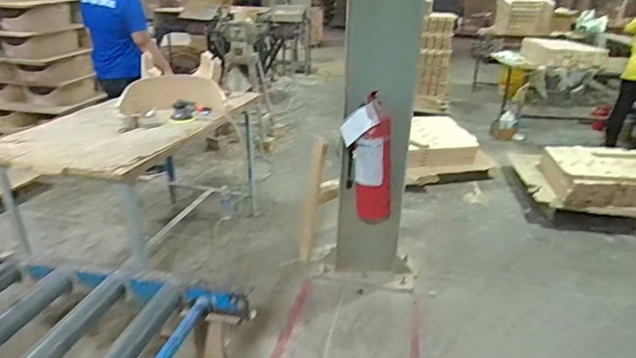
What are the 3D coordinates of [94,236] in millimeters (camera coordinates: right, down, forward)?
(-1217, 315, 2392)

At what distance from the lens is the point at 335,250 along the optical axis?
2.148 meters

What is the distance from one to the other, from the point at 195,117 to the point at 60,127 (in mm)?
539

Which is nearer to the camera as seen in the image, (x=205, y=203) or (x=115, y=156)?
(x=115, y=156)

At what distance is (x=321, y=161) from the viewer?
1.910 meters

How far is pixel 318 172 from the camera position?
1973 mm

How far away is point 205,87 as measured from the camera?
202.4 centimetres

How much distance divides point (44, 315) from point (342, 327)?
1.228 meters

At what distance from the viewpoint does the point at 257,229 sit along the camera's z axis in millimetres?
2556

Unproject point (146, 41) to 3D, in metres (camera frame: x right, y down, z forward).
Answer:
(-1.020, -0.817, 2.618)

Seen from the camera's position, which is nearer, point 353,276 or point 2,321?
point 2,321

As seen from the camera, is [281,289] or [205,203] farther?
[205,203]

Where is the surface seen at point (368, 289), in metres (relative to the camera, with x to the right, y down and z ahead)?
(0.242, 0.530, 2.113)

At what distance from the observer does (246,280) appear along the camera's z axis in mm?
2037

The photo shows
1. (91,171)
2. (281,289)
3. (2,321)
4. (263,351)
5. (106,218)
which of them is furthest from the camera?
(106,218)

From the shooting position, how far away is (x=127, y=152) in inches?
59.69

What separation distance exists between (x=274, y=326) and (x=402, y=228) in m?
1.065

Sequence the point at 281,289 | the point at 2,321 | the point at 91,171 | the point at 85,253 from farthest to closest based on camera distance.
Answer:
the point at 85,253, the point at 281,289, the point at 91,171, the point at 2,321

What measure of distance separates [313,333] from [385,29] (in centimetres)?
123.3

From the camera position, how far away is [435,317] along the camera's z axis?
6.101 ft

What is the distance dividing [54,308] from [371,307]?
4.387 feet

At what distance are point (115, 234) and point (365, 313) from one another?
53.92 inches

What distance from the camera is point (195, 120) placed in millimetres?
1956
